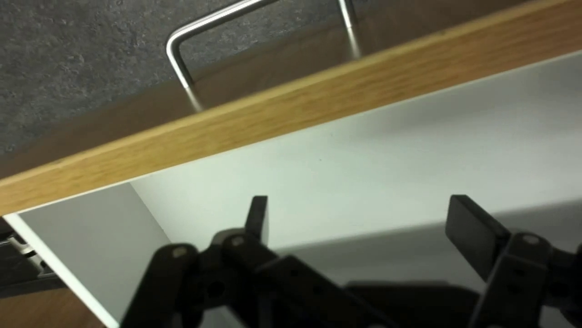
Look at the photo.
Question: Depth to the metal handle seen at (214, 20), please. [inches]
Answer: 8.6 in.

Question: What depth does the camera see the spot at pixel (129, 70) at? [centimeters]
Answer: It's roughly 100.5 cm from the lens.

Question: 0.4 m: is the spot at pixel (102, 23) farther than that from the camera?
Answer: yes

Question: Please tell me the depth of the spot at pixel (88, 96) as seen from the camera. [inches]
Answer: Depth: 42.8 in.

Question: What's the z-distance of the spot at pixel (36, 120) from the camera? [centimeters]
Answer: About 119.3 cm.

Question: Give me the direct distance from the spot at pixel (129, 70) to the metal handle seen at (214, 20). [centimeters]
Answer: Just about 91.9 cm.

